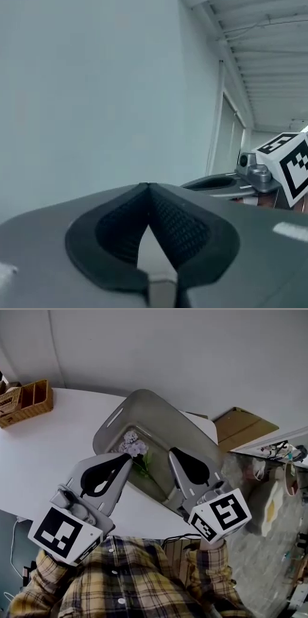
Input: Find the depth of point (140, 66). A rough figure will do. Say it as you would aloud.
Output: sixty-three centimetres
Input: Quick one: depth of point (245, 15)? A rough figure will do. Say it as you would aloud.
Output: eighty-seven centimetres
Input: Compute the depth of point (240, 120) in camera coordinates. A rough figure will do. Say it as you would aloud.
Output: three hundred fifty-three centimetres
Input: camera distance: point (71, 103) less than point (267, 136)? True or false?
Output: true
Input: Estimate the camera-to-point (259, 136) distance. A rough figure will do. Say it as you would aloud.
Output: four hundred twenty centimetres
